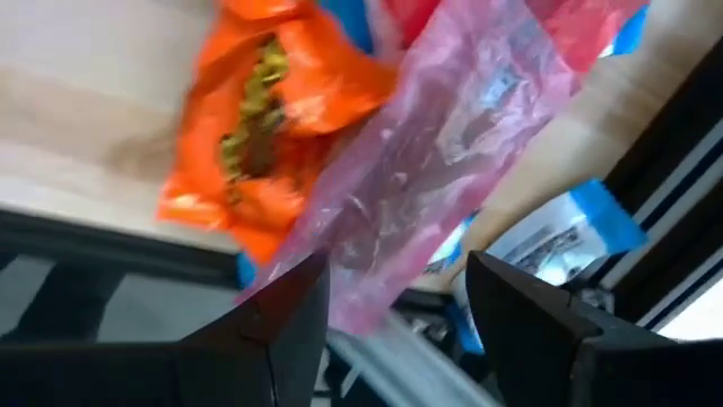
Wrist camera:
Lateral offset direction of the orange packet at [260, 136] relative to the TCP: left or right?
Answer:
Left
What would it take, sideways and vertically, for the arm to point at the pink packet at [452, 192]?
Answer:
Right: 13 mm / up: 22 mm
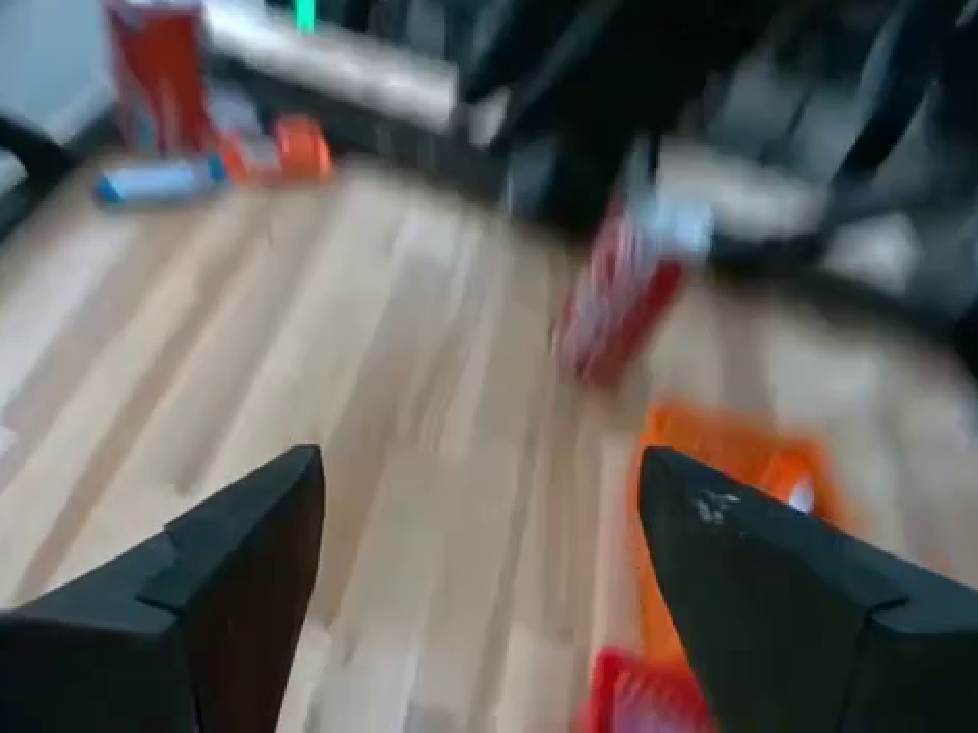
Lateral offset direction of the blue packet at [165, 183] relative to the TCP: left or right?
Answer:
Left
